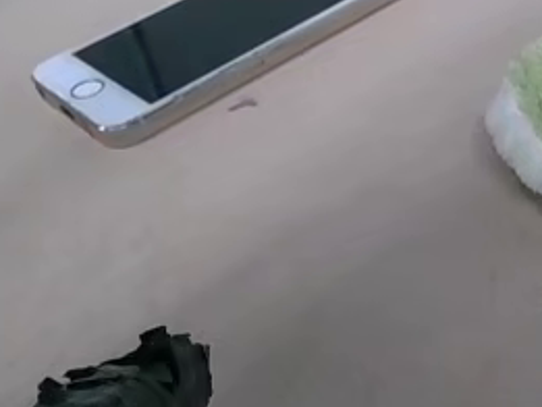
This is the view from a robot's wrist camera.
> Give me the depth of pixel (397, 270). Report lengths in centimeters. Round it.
The depth is 18 centimeters.
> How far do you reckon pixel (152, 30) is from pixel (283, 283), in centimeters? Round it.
Around 13 centimeters, point to point.
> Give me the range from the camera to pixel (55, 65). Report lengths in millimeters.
Roughly 279 millimeters.
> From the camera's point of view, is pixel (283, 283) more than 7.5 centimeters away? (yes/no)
Yes
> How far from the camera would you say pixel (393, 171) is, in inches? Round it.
8 inches, roughly.
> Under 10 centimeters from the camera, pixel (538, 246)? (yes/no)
No
